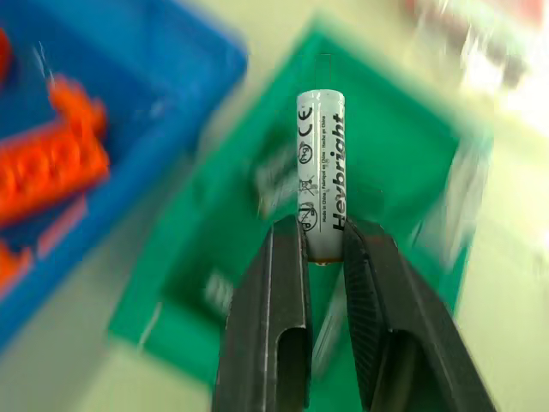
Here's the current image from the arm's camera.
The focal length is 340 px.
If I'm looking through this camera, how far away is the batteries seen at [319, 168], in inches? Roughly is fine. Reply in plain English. The batteries seen at [319, 168] lies at roughly 4 in from the camera.
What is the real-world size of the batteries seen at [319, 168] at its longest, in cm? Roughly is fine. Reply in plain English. The span of the batteries seen at [319, 168] along its longest direction is 5 cm.
